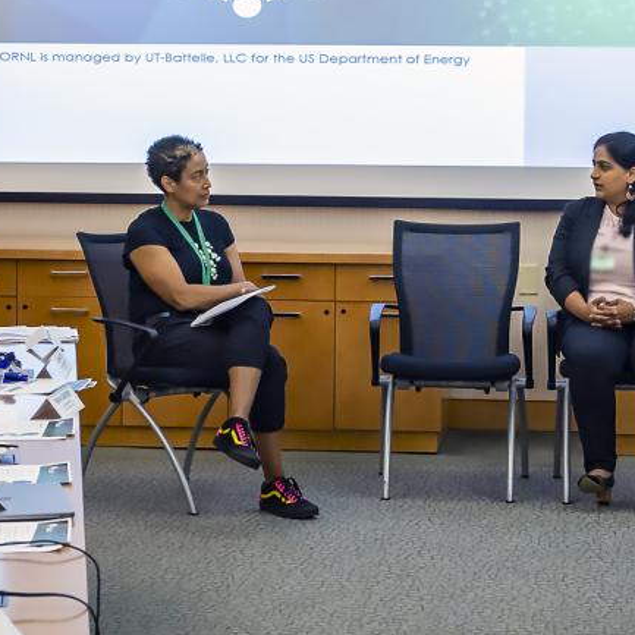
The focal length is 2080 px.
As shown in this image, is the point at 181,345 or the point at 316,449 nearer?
the point at 181,345

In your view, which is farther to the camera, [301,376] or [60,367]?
[301,376]

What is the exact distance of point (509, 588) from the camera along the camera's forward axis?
5.93 metres

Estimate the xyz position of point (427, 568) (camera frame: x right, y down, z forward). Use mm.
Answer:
(329, 750, 6213)

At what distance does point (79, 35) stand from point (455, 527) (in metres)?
2.91

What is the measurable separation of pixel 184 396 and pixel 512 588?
109 inches

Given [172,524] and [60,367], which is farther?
[172,524]

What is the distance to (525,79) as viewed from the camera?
839 centimetres

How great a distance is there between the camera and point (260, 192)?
856 centimetres

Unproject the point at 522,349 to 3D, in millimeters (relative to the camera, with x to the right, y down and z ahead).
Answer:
(768, 121, 7782)

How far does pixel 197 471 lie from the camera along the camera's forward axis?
7.84 meters

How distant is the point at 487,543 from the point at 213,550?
0.87 metres

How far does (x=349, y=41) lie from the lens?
848cm

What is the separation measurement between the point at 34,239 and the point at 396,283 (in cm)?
183

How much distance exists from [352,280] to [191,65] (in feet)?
3.86

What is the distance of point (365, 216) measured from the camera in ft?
27.9

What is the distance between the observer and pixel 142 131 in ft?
28.1

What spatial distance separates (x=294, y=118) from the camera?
8518 mm

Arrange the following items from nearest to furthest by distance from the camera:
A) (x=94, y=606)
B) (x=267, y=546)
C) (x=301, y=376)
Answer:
1. (x=94, y=606)
2. (x=267, y=546)
3. (x=301, y=376)

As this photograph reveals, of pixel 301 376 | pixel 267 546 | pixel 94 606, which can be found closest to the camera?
pixel 94 606

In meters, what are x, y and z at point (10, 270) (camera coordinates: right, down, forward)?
(-1.21, -0.18, 8.26)

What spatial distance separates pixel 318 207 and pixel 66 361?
2839 mm

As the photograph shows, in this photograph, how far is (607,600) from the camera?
5.79 m
